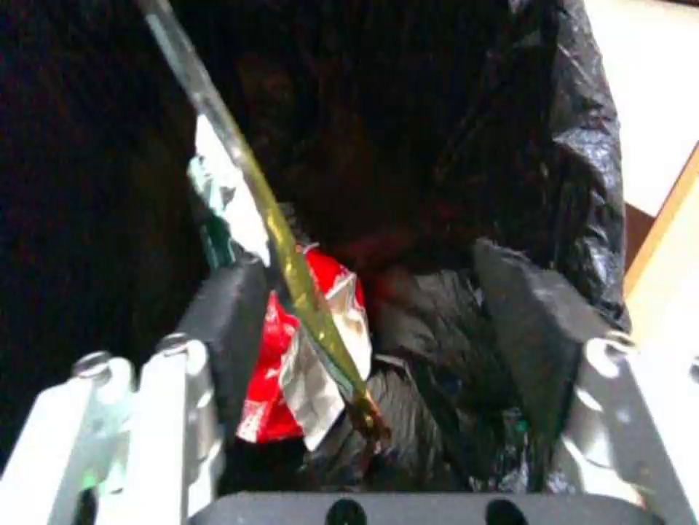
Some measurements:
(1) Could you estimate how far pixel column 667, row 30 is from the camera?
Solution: Approximately 34.5 centimetres.
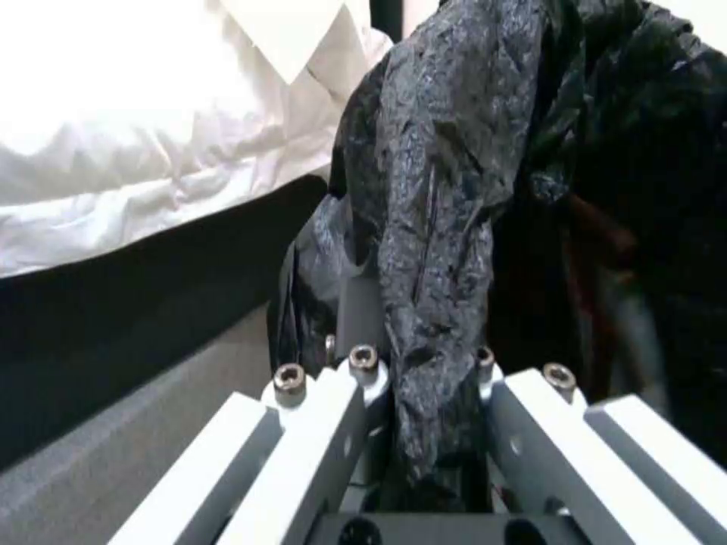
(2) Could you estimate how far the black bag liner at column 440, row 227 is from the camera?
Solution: Approximately 10.0 centimetres.
